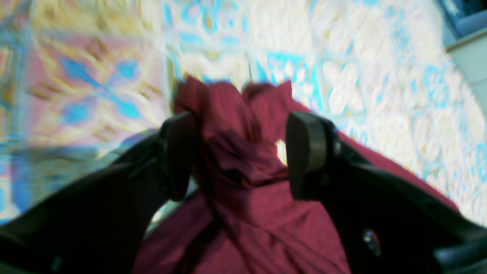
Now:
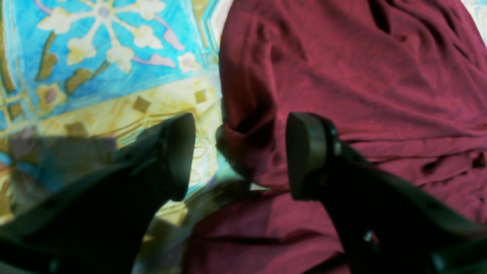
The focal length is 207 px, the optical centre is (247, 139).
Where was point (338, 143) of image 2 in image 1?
on the gripper
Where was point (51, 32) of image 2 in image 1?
out of view
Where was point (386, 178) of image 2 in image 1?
on the gripper
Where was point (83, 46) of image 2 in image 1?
out of view
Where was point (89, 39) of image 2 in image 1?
out of view
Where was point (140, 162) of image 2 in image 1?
on the gripper
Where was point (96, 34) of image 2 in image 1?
out of view
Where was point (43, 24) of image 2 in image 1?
out of view
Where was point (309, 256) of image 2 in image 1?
out of view
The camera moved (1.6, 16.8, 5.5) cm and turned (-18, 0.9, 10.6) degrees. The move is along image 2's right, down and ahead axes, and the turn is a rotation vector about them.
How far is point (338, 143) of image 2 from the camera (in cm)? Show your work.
Same point in image 1: it moves with the camera, so can't triangulate
Estimated depth ≈ 8.0 cm
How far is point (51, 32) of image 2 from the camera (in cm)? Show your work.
Same point in image 1: out of view, so can't triangulate
Estimated depth ≈ 9.8 cm
